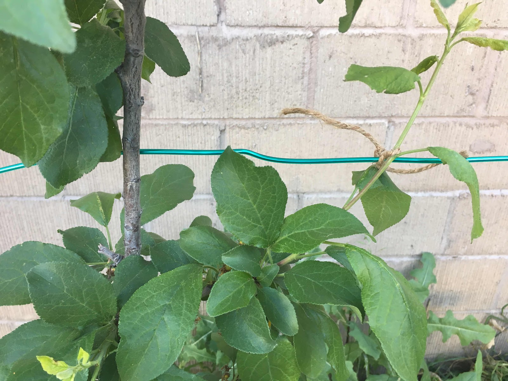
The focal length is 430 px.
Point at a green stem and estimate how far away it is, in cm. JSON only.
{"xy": [405, 131], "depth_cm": 43.0}
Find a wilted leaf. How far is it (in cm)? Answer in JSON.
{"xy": [383, 77], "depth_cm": 34.4}
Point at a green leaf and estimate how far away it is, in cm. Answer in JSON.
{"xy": [77, 141], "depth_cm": 35.4}
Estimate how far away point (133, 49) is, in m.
0.345
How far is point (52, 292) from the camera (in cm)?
36.9
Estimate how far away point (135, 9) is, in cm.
32.9
